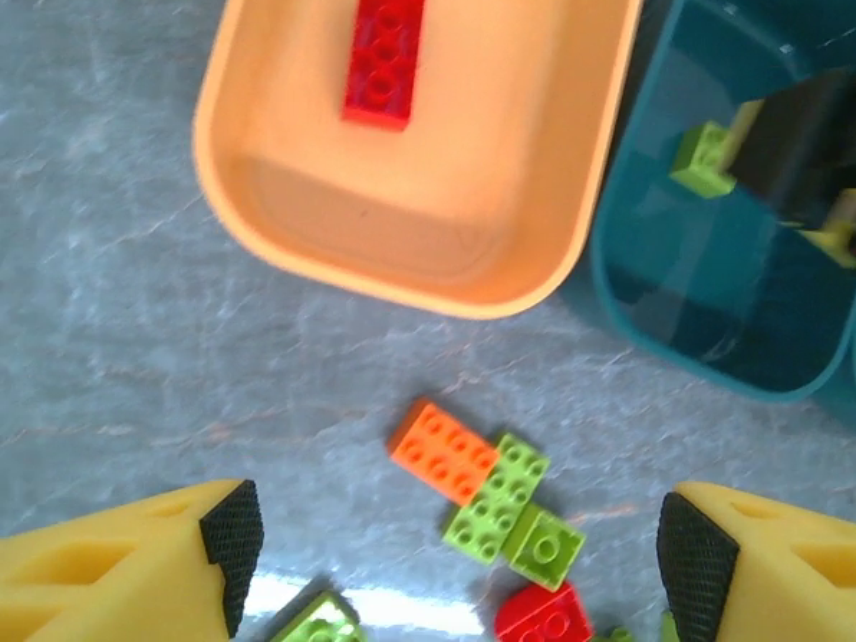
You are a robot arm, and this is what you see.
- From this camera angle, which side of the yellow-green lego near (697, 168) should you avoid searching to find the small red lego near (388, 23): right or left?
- right
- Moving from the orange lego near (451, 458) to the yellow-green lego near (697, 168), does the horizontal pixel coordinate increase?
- yes
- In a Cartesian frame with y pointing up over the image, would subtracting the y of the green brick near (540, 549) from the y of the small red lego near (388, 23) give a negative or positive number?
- positive
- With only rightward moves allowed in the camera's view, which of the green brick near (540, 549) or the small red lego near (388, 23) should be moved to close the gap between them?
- the small red lego
